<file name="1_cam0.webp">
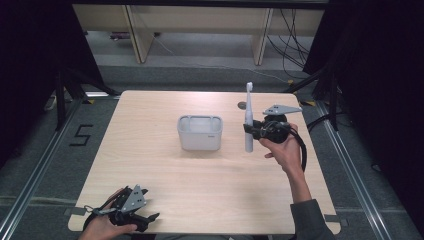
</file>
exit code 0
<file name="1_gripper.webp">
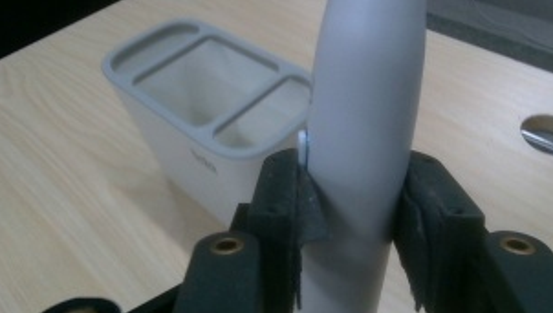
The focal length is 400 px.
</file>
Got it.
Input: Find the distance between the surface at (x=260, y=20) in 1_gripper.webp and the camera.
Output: I'd say 49 centimetres.
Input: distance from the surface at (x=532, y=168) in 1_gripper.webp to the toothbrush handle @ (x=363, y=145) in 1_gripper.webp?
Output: Approximately 29 centimetres.
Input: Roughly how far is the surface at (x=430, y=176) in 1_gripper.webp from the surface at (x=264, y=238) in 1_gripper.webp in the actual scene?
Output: Around 4 centimetres, point to point.
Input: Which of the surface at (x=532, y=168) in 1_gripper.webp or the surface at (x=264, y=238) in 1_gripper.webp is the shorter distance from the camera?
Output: The surface at (x=264, y=238) in 1_gripper.webp is closer.
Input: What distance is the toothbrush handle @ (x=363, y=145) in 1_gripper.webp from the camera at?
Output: 8 centimetres from the camera.
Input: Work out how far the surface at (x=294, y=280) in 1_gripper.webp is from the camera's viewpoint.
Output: It's about 8 centimetres away.
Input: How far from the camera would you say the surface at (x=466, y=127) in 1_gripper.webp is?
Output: 34 centimetres, roughly.
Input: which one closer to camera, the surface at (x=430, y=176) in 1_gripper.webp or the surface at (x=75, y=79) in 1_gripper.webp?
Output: Going with the surface at (x=430, y=176) in 1_gripper.webp.
